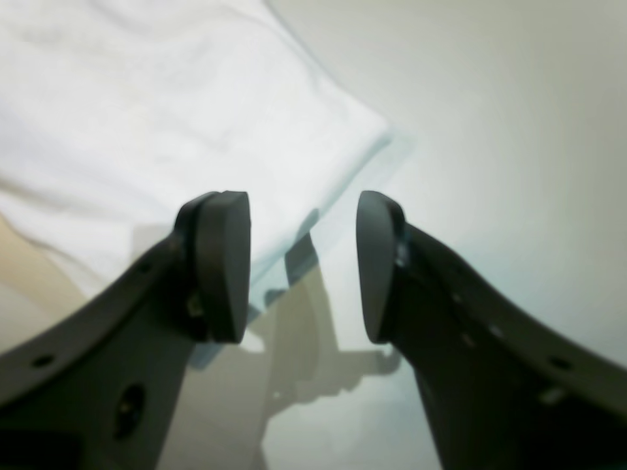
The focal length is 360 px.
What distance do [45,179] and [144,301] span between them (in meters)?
0.14

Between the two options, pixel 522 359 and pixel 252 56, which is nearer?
pixel 522 359

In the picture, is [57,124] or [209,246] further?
[57,124]

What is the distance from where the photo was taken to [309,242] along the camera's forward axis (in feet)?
0.61

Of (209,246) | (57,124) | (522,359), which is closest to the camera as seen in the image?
(522,359)

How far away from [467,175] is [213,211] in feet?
0.47

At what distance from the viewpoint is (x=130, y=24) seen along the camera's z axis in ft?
0.57

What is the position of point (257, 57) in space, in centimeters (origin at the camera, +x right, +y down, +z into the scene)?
(-2.7, -8.8, 17.7)

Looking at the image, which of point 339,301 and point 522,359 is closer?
point 522,359

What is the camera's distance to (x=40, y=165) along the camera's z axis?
17.1 centimetres

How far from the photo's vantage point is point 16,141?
0.17m

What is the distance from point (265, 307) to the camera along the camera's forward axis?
0.19m

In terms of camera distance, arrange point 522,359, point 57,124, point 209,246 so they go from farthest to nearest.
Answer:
point 57,124 > point 209,246 > point 522,359

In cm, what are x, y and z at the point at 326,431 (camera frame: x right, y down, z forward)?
(0.7, 10.6, 19.2)

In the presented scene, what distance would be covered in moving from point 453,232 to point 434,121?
0.06m

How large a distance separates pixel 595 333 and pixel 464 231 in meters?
0.10

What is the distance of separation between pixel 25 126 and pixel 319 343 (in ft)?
0.58

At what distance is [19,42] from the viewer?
0.567ft

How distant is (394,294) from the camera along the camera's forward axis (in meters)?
0.09

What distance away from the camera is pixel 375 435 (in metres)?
0.19

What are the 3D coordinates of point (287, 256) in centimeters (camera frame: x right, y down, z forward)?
(-1.3, 1.1, 18.6)

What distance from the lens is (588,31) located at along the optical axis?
0.18 metres

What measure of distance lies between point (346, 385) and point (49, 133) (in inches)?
7.64
